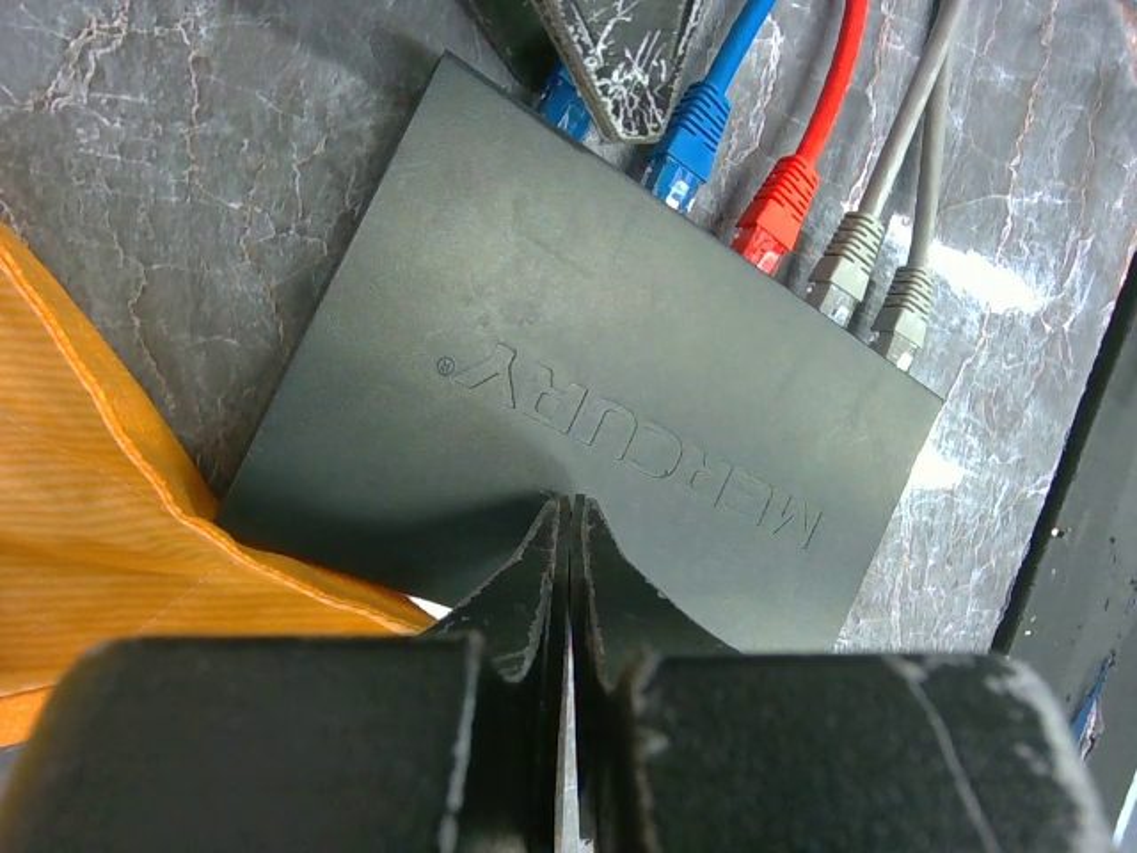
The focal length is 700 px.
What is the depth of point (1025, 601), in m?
0.269
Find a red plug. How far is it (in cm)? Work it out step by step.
Position in the image: (771, 223)
Edges: (755, 195), (802, 227)
Size in the image = sqrt((802 - 755)^2 + (227 - 195)^2) = 57 px
Actual size ≈ 1.5 cm
Distance = focal length * actual size / size in the image = 700 * 1.5 / 57 = 18.4 cm
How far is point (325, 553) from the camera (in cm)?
13.5
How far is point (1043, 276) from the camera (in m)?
0.245
